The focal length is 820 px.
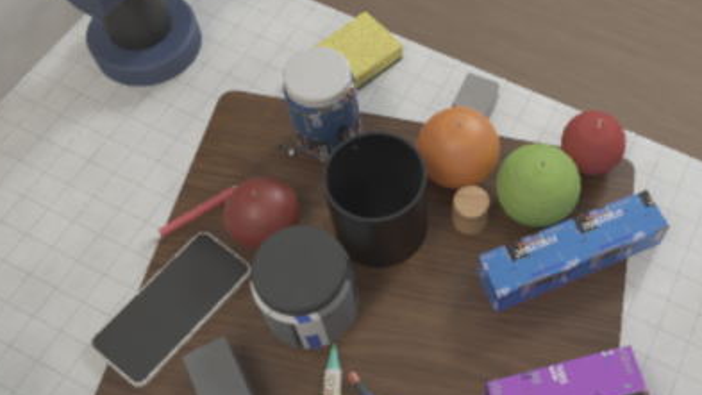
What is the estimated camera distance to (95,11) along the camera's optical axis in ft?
2.713

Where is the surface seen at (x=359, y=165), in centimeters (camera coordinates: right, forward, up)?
(1.0, 80.0, 3.1)

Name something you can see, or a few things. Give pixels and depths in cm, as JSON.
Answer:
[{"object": "jar", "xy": [304, 286], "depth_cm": 70.1}, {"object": "mug", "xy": [376, 190], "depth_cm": 84.0}, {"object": "box", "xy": [570, 251], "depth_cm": 74.8}]

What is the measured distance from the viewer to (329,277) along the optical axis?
2.306ft

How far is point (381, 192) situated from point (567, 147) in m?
0.192

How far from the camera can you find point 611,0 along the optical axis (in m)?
1.954

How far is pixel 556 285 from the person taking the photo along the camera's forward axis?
0.769 meters

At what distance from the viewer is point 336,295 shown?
70.6 centimetres

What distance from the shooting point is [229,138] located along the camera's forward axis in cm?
88.9

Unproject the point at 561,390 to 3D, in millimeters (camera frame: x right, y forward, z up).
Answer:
(172, 664, -158)

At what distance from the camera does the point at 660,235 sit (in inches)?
29.93

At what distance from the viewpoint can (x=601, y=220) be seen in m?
0.759
